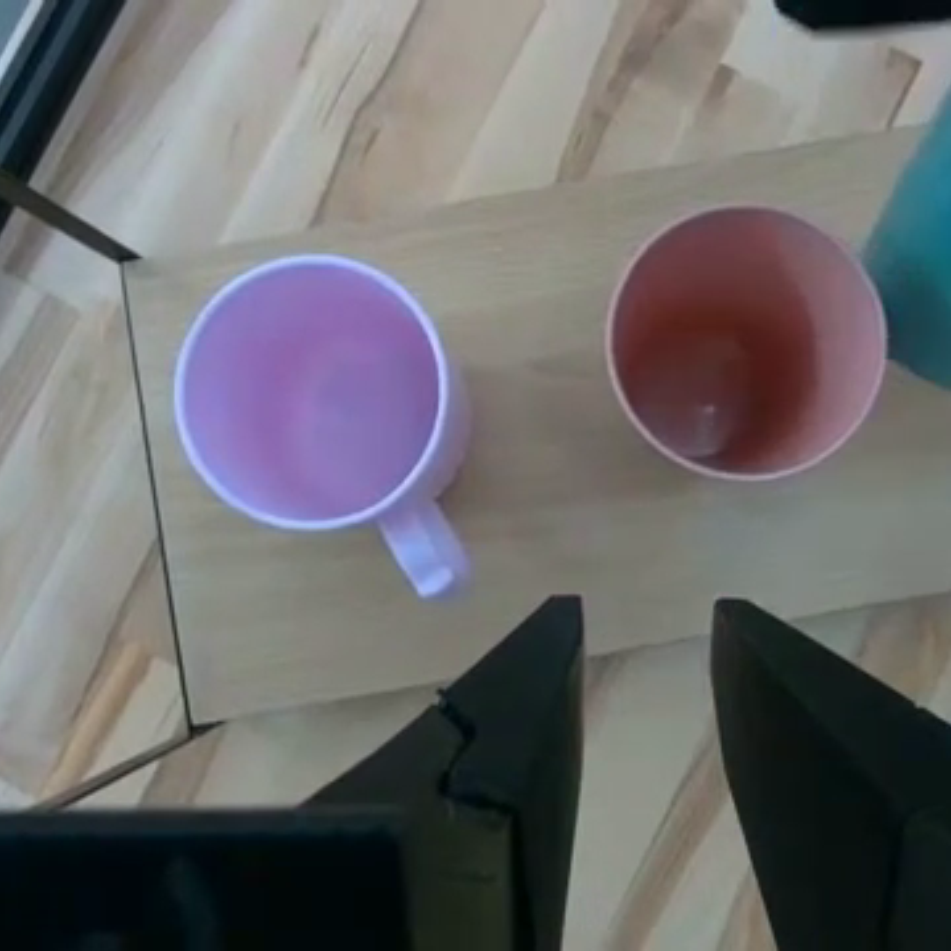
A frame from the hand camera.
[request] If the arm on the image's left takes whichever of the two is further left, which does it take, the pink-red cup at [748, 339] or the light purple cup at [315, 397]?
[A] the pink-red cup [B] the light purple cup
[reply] [B]
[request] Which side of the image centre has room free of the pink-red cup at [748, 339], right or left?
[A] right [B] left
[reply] [B]
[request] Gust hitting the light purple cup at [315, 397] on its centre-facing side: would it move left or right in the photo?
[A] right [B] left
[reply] [B]
